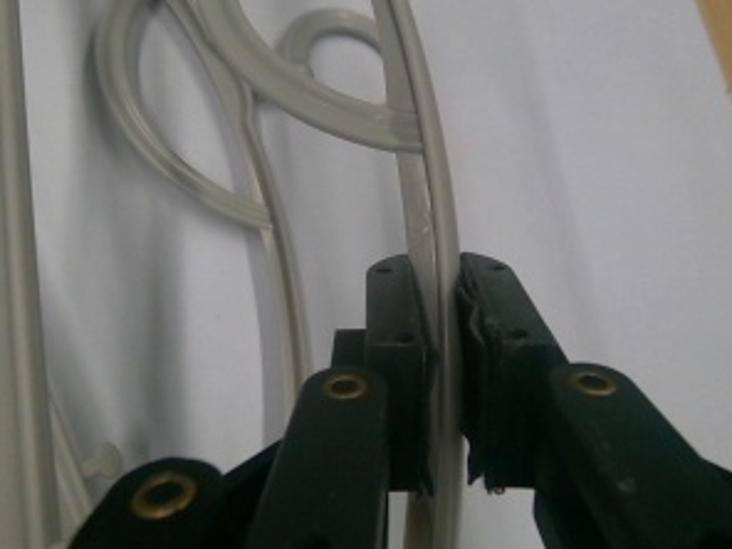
**Question:** Estimate how far from the lens pixel (80,80) is. (Unit: mm) Format: JSON
**Answer:** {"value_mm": 202}

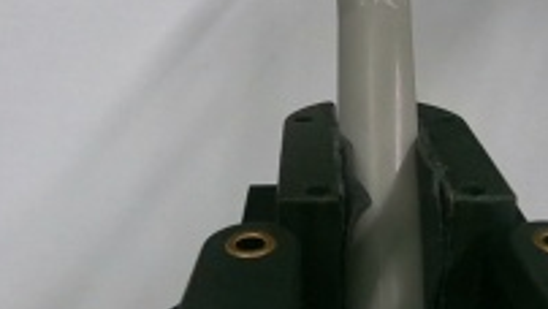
**Question:** Estimate how far from the lens pixel (39,294) is. (Unit: mm) Format: JSON
**Answer:** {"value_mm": 269}

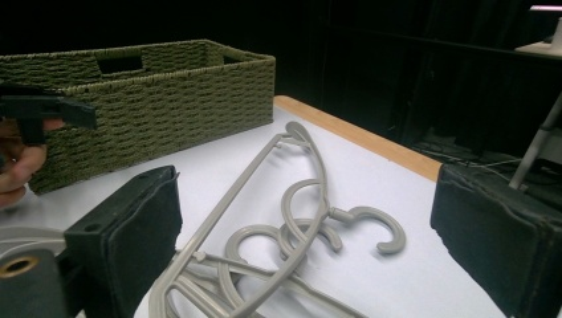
**Question:** Estimate how far from the lens pixel (35,61) is. (Unit: mm) Format: JSON
**Answer:** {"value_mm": 479}

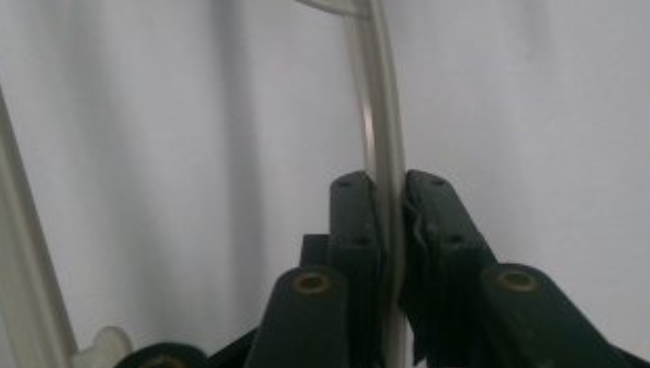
**Question:** Estimate how far from the lens pixel (552,5) is. (Unit: mm) Format: JSON
**Answer:** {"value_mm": 195}

